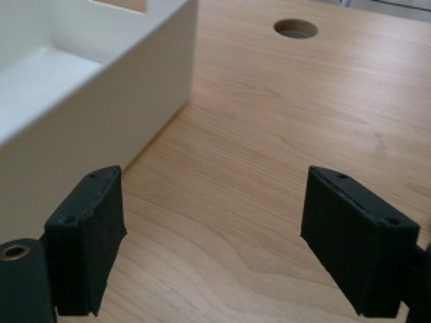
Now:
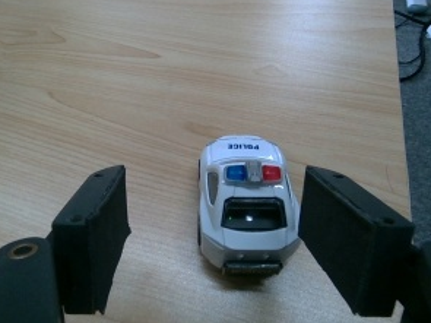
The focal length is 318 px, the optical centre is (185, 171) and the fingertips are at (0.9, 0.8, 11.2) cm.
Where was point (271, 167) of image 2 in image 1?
out of view
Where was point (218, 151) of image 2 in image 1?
out of view
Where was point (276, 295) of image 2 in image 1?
out of view
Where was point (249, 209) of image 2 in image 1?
out of view
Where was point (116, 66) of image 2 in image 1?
[331, 125]
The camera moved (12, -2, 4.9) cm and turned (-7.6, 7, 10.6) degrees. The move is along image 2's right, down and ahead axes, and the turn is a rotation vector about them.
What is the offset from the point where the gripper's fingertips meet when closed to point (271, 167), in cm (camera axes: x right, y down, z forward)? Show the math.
Match in image 1: out of view, so can't triangulate
Depth ≈ 11.8 cm
Right of the camera = (x - centre x) * depth / focal length = (271 - 185) * 11.8 / 318 = 3.2 cm
Down from the camera = (y - centre y) * depth / focal length = (167 - 171) * 11.8 / 318 = -0.1 cm
Offset = (right, down, depth) - fingertips = (3.2, -0.1, 11.8) - (0.9, 0.8, 11.2) = (2.3, -0.9, 0.6) cm
Would the fingertips close on that exact spot? maybe
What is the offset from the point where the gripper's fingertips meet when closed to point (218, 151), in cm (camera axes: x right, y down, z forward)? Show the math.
Match in image 1: out of view, so can't triangulate
Depth ≈ 14.5 cm
Right of the camera = (x - centre x) * depth / focal length = (218 - 185) * 14.5 / 318 = 1.5 cm
Down from the camera = (y - centre y) * depth / focal length = (151 - 171) * 14.5 / 318 = -0.9 cm
Offset = (right, down, depth) - fingertips = (1.5, -0.9, 14.5) - (0.9, 0.8, 11.2) = (0.6, -1.7, 3.3) cm
Would the fingertips close on that exact spot? no
